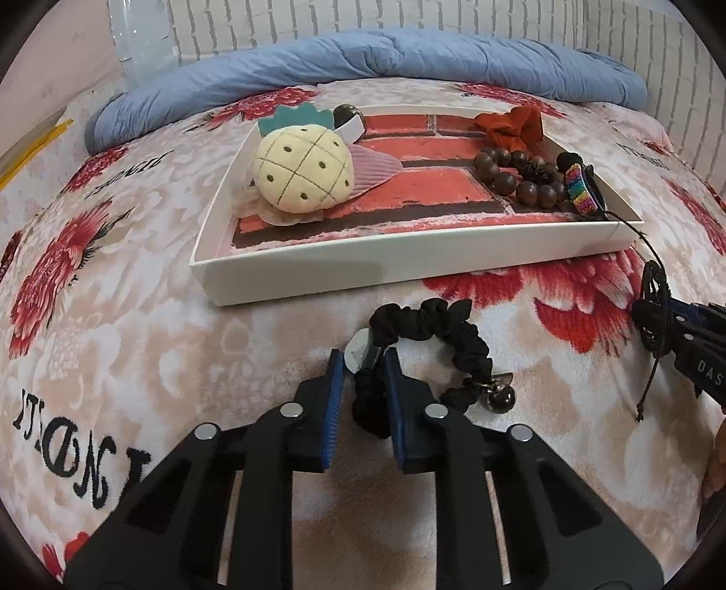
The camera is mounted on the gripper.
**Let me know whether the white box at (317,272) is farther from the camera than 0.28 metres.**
no

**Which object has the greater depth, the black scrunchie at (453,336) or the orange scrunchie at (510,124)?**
The orange scrunchie is the farther one.

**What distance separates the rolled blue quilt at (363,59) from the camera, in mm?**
Close to 523 millimetres.

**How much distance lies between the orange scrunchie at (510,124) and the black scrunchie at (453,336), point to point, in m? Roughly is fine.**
It comes to 0.24 metres.

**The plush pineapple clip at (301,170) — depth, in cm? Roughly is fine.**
Looks like 14 centimetres.

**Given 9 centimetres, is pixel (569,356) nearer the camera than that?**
no

